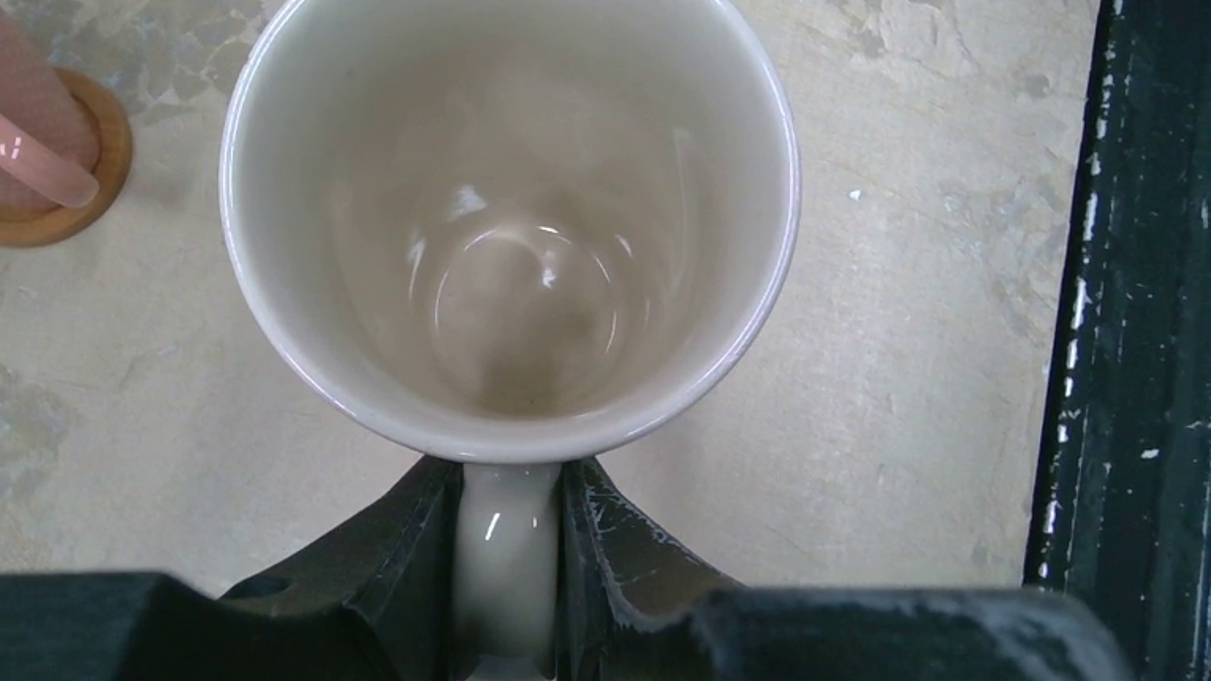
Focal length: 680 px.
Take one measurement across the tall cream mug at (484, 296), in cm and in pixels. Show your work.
Physical span ≈ 8.4 cm
Opposite edges: (318, 390), (790, 124)
Span in pixels = sqrt((790 - 318)^2 + (390 - 124)^2) = 542 px
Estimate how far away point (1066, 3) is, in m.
0.331
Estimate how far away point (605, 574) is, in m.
0.076
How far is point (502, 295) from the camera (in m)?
0.171
